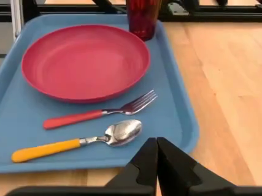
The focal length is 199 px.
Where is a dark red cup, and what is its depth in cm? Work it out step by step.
Position in the image: (142, 19)
Edge pixels: (128, 20), (156, 20)
Size in pixels = 156 - 128 = 28 px
True size ~ 6.7 cm
Depth = focal length * true size / size in pixels = 199 * 6.7 / 28 = 47.6 cm
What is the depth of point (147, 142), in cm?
9.6
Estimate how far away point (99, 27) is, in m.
0.468
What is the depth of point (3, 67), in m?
0.382
